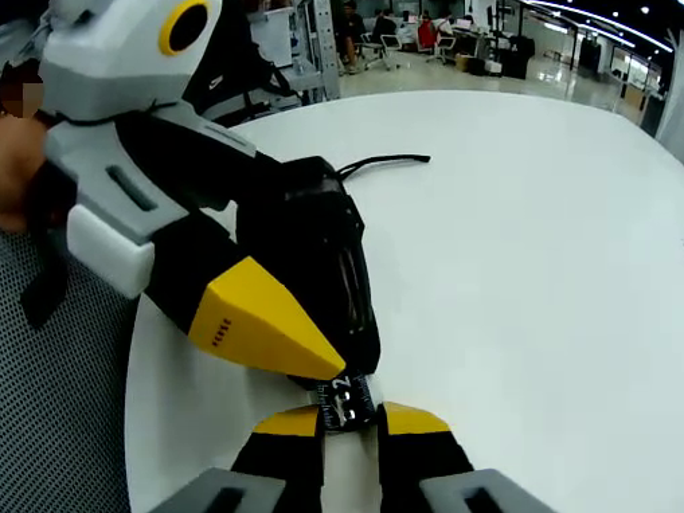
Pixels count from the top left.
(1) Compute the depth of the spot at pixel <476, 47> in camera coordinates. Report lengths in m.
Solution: 3.266 meters
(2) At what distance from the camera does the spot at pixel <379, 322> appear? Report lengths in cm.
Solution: 15.2 centimeters
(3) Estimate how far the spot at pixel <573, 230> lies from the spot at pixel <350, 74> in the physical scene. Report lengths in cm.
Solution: 419.0 centimeters
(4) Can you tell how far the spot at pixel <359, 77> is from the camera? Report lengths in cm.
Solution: 329.7 centimeters
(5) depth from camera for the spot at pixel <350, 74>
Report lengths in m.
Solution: 3.473 meters
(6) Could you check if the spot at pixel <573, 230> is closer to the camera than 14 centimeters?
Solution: No
